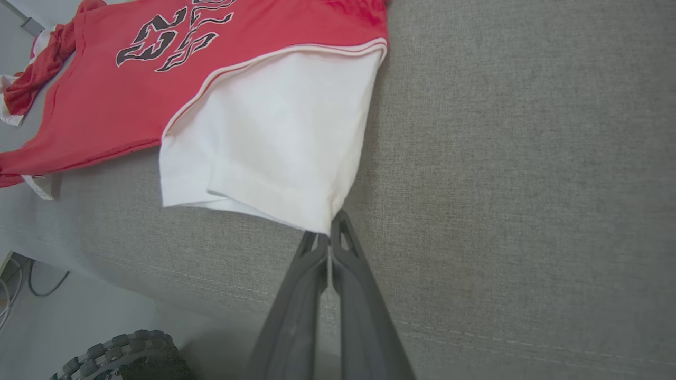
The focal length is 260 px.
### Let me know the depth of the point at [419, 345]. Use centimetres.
Depth: 13.1 centimetres.

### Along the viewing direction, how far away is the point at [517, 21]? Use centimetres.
Looks like 14.7 centimetres.

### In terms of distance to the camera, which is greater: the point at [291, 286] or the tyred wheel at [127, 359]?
The tyred wheel at [127, 359] sits farther back.

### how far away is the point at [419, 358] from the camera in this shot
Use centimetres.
13.1 centimetres or so.

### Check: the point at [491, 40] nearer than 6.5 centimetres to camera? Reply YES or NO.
NO

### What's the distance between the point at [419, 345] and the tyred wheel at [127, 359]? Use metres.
I get 0.454 metres.

